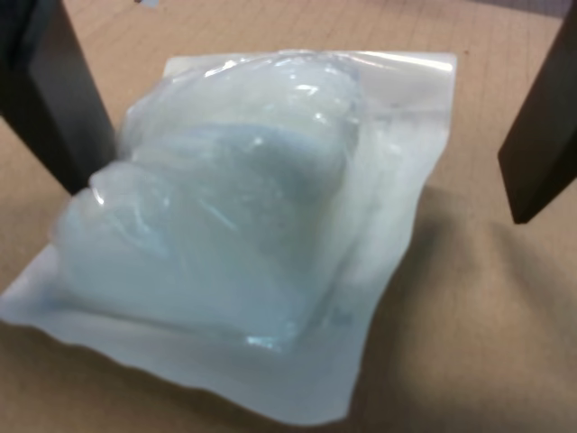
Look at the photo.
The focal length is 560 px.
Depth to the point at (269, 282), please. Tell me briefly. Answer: Depth: 8.8 cm.
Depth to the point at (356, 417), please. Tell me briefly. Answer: Depth: 9.4 cm.
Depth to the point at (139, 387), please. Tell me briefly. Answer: Depth: 9.4 cm.
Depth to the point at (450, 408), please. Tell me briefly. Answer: Depth: 9.6 cm.
